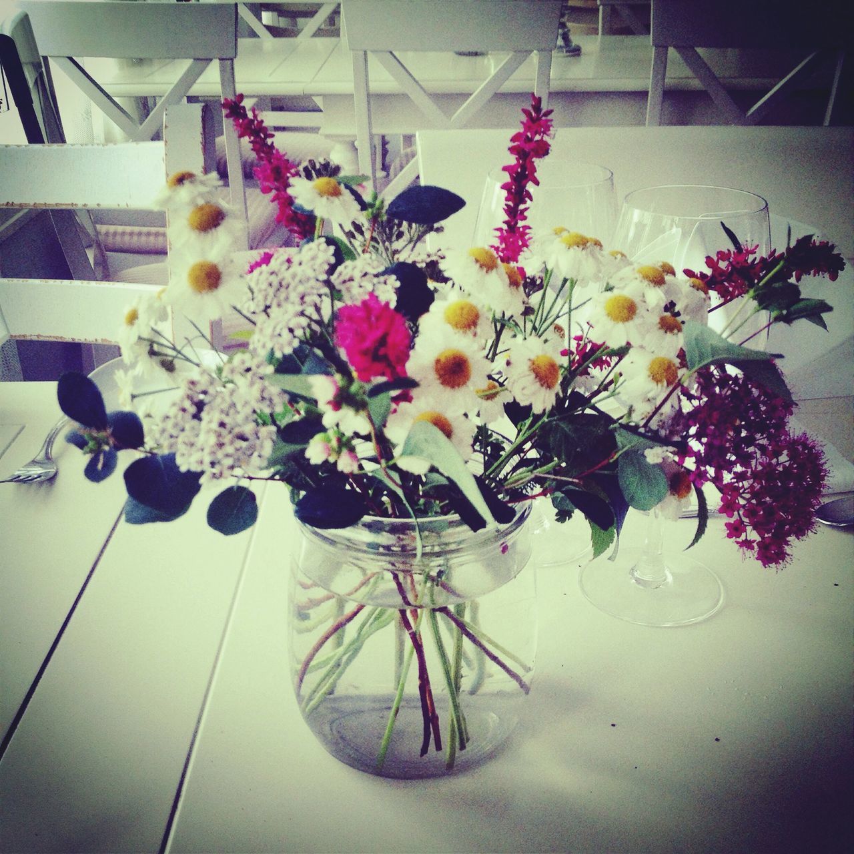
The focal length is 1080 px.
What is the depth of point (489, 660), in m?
0.50
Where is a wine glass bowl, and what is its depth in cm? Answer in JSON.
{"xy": [688, 224], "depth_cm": 56.8}
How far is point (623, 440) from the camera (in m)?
0.43
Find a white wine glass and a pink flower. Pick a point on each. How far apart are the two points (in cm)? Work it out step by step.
White wine glass: at (554, 201), depth ≈ 59.4 cm
Pink flower: at (520, 180), depth ≈ 43.2 cm
Gap across the image ≈ 4.2 cm
Depth gap = 59.4 - 43.2 = 16.2 cm
Distance = √(gap across the image² + depth gap²) = √(4.2² + 16.2²) = 16.7 cm
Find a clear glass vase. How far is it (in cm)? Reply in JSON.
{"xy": [413, 640], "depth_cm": 47.9}
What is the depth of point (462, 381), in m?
0.39
